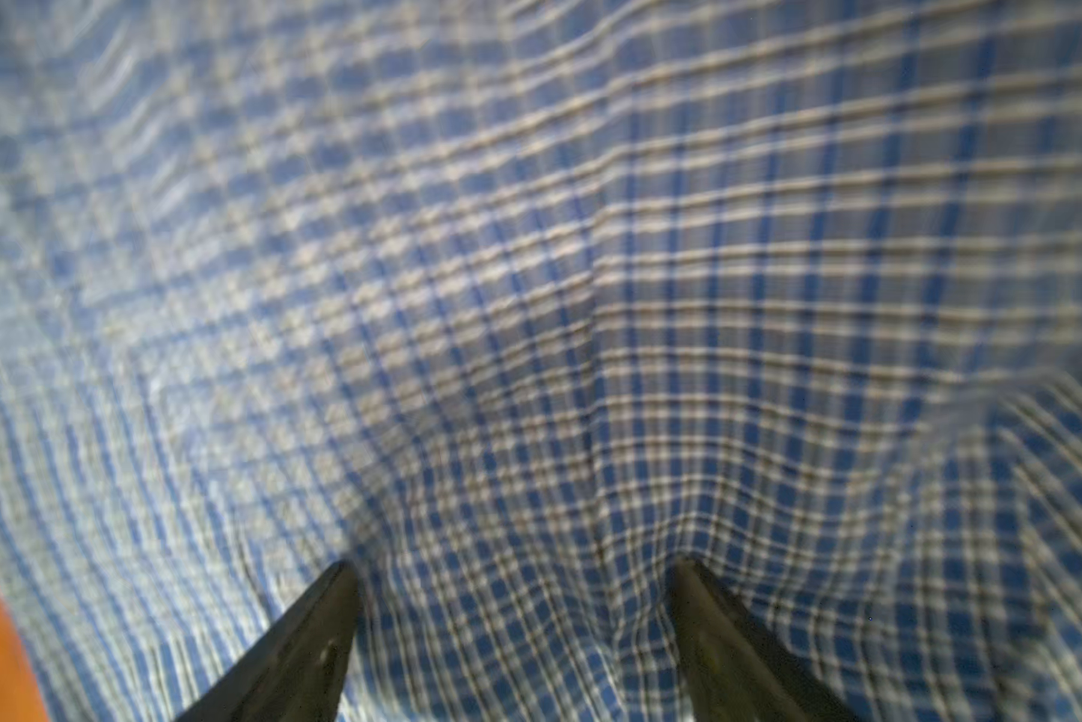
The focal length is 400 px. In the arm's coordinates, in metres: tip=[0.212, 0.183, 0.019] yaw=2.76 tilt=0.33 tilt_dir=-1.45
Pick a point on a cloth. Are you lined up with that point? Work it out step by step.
Cloth: at (521, 299)
Where the gripper would land: (516, 580)
Gap right in the image ≈ 0.001 m
Gap up in the image ≈ 0.062 m
Image right, in the arm's axes = (cos(yaw), sin(yaw)) = (cos(2.76), sin(2.76)) = (-0.928, 0.372)
Image up, in the arm's axes = (-sin(yaw), cos(yaw)) = (-0.372, -0.928)
Move = gap right × image right + gap up × image up = 0.001 × (-0.928, 0.372) + 0.062 × (-0.372, -0.928) = (-0.024, -0.057) m
Goal = tip + move = (0.212, 0.183) + (-0.024, -0.057) = (0.188, 0.126) m
Distance to move = √((-0.024)² + (-0.057)²) = 0.062 m
Lined up (within 0.02 m)? 0.062 ≥ 0.02, so no
